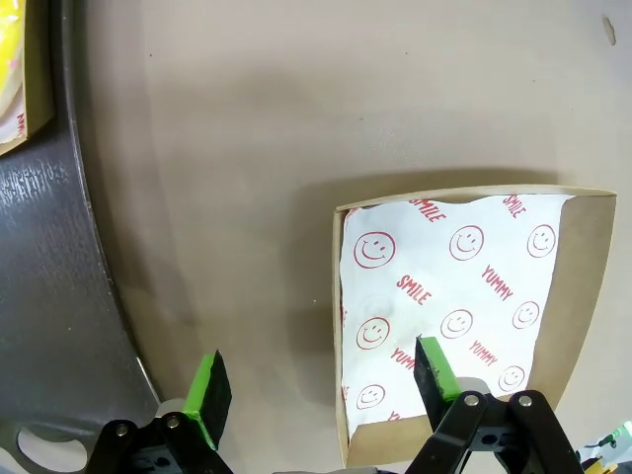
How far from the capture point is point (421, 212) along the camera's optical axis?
147mm

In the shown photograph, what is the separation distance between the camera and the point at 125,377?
0.17m

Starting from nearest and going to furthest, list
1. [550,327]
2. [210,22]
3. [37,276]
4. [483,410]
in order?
[483,410]
[210,22]
[37,276]
[550,327]

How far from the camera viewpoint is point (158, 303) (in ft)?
0.52

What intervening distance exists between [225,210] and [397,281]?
3.25 inches

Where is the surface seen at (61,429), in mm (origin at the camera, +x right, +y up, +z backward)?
(-188, -139, -191)

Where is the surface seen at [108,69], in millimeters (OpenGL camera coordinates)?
(-88, 73, -122)

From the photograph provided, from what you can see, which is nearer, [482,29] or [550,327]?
[482,29]

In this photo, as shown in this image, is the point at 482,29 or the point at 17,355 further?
the point at 17,355

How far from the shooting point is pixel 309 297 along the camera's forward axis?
6.34 inches

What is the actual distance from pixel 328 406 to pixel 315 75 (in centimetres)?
16.7

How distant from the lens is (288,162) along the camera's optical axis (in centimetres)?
14.0

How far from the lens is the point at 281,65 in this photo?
12.7cm

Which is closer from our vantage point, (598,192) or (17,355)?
(598,192)

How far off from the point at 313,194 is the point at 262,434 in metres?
0.15

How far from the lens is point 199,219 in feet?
0.48

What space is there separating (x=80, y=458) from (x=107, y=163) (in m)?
0.22

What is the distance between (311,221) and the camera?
14.9cm

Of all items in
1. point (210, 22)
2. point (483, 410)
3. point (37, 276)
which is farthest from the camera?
point (37, 276)

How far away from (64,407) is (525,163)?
0.31 meters

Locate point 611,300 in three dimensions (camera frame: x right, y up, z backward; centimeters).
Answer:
(19.5, -3.9, -17.5)

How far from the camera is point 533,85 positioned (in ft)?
0.43

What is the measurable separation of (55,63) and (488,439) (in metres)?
0.22
